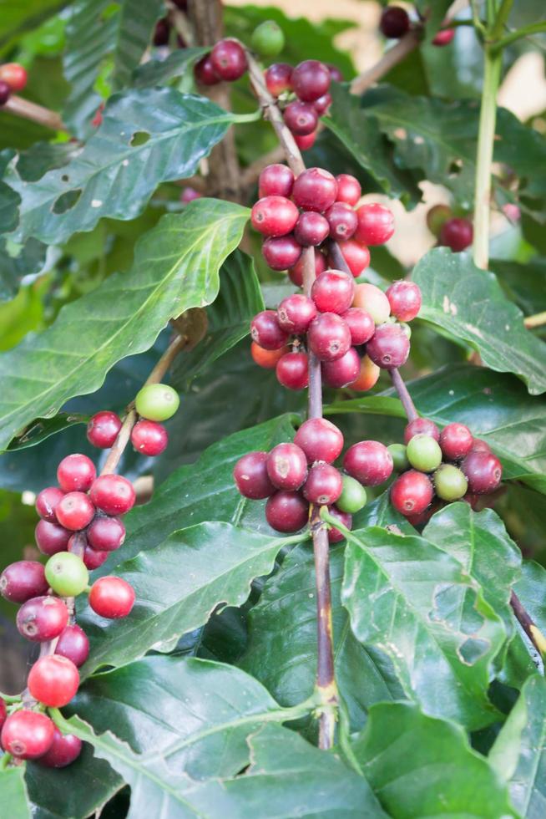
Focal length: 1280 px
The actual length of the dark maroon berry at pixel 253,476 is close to 1.4 cm.
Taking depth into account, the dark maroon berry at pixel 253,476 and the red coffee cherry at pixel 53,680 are 7.9 cm apart.
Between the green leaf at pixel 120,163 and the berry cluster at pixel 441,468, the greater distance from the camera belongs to the green leaf.
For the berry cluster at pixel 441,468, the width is 3.3 cm.
